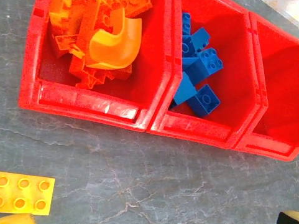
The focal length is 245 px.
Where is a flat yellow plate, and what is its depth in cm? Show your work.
Position in the image: (7, 193)
Edge pixels: (5, 212), (8, 172)
Apparent size = √((8 - 5)² + (212 - 172)²) = 40 px
Real size ≈ 3.1 cm
Distance = focal length · real size / apparent size = 245 · 3.1 / 40 = 19.0 cm
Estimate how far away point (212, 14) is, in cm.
31.6
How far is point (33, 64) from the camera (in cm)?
18.6
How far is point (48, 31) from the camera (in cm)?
24.0
